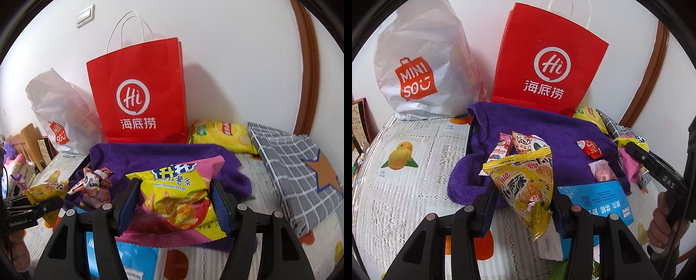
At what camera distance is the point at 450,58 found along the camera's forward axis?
15.8 centimetres

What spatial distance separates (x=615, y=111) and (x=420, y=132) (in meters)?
0.759

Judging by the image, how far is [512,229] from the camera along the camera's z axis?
150mm

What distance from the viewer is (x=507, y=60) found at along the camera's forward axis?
0.218 m

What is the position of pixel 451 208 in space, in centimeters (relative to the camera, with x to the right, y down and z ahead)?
(-9.3, 7.7, 14.5)

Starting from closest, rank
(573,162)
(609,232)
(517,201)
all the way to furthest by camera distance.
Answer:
1. (609,232)
2. (517,201)
3. (573,162)

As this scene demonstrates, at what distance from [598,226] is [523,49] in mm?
286

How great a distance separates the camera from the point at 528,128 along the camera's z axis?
0.979 feet

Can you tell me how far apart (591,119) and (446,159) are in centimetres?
41.6

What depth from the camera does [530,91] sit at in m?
0.278

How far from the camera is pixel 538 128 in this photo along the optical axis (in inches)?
12.29

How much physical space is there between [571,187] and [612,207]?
7.4cm

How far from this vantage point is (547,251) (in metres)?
0.119

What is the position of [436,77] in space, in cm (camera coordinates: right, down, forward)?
(-15.2, -12.9, 17.2)

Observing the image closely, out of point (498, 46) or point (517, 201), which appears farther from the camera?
point (498, 46)

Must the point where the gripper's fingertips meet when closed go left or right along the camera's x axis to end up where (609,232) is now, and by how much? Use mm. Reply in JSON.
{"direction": "right", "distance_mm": 50}

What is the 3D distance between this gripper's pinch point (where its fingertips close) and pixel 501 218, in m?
0.068

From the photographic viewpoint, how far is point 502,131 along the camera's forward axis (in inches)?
10.57

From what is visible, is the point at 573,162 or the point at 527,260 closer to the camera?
the point at 527,260

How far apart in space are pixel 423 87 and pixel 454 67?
7.1cm

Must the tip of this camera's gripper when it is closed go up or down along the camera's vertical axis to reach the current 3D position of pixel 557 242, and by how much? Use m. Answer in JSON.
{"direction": "down", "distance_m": 0.059}

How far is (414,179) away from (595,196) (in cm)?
25.9

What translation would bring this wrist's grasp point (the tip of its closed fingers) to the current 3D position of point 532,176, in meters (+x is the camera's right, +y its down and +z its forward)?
(0.007, -0.017, -0.044)

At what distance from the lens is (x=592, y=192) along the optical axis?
148 millimetres

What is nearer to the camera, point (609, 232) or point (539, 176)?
point (609, 232)

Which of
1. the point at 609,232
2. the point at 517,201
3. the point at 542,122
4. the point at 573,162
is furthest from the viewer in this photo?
the point at 542,122

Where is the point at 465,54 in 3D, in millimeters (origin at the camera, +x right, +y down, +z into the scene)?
(-109, -185, 191)
